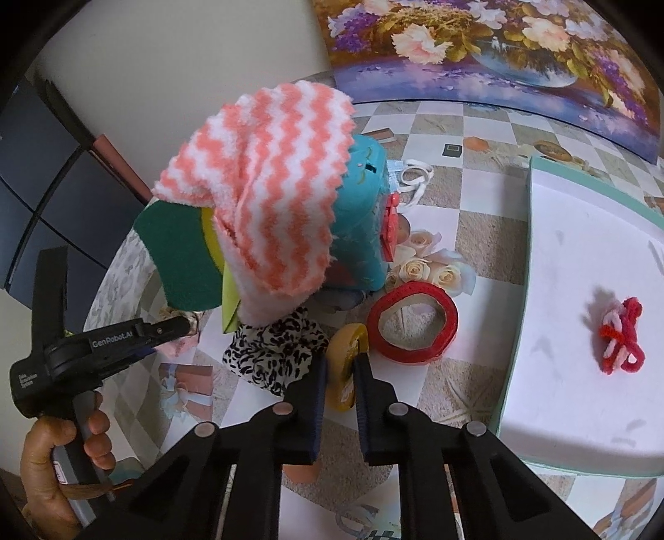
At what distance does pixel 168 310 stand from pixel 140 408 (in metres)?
0.137

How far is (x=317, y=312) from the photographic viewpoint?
0.627 feet

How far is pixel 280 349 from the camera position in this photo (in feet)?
0.476

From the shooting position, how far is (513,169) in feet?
0.612

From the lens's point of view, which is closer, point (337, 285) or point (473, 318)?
point (473, 318)

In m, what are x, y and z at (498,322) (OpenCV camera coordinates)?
(0.105, 0.020, 0.141)

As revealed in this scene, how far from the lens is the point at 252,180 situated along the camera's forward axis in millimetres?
123

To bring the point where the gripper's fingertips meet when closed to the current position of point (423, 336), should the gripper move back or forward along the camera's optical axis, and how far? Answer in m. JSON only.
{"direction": "forward", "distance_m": 0.027}

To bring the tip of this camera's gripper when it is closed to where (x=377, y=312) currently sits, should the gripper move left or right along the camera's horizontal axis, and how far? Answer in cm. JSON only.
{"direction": "right", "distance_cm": 2.5}

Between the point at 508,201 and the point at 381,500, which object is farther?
the point at 508,201

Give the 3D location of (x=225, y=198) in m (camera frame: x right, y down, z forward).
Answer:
(-0.064, -0.054, 0.129)

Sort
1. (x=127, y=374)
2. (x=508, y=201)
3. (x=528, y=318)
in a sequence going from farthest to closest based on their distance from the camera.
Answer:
(x=127, y=374) → (x=508, y=201) → (x=528, y=318)

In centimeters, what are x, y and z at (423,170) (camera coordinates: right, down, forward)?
(8.4, -11.7, 21.5)

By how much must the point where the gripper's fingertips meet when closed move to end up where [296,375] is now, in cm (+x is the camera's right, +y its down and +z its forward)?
(-2.5, 1.2, 1.5)

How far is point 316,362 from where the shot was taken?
111 millimetres

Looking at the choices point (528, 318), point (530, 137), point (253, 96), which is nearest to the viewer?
point (253, 96)

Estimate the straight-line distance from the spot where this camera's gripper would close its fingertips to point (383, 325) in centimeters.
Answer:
5.3

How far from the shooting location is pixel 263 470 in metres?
0.051

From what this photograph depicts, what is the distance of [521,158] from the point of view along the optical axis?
0.617 ft

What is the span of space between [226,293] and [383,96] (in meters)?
0.374

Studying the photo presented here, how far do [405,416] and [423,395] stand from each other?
76mm

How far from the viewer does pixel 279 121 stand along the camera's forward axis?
0.113 meters

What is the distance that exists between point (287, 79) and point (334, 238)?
556 mm

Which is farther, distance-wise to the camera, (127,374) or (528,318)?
(127,374)

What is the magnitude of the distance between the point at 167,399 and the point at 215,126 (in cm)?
24.7

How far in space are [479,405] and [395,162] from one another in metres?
0.218

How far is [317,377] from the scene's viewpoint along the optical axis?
10.0 cm
